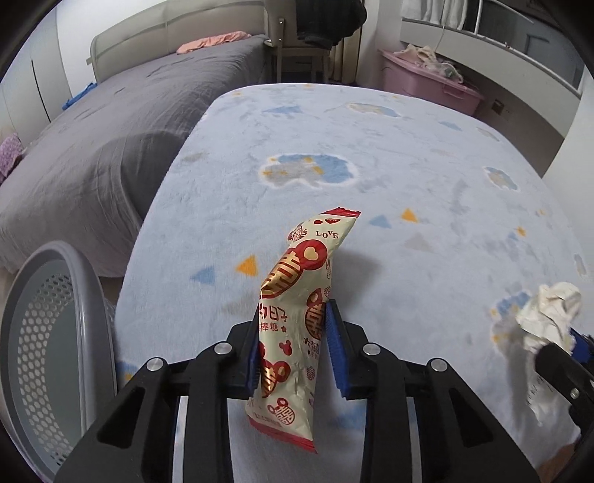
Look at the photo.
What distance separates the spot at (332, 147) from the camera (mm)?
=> 222 mm
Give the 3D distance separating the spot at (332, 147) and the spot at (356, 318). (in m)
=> 0.177 m
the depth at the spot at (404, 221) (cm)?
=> 16.8 cm
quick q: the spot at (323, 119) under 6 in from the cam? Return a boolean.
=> false
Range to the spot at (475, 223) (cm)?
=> 17.1 cm
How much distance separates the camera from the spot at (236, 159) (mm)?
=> 209 mm
